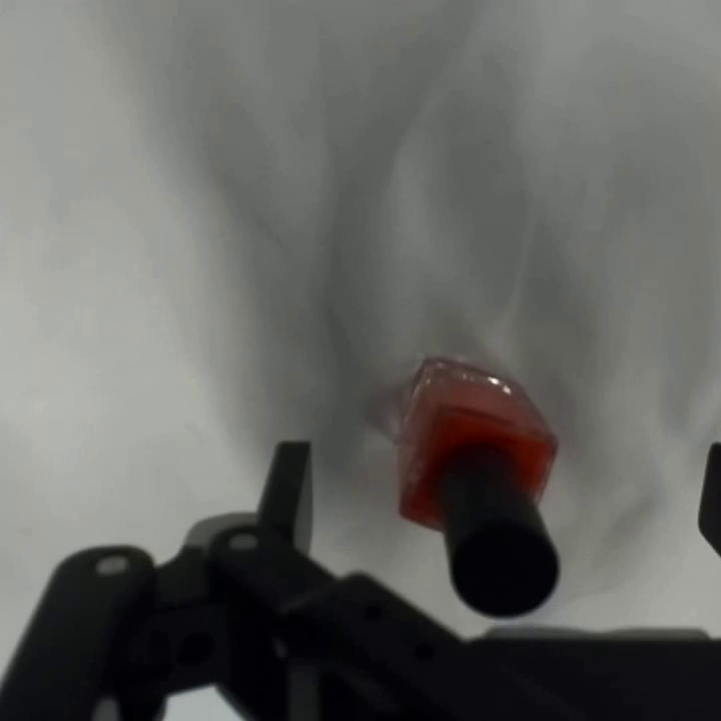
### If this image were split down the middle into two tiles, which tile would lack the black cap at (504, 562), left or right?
left

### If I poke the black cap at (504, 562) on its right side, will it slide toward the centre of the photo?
yes

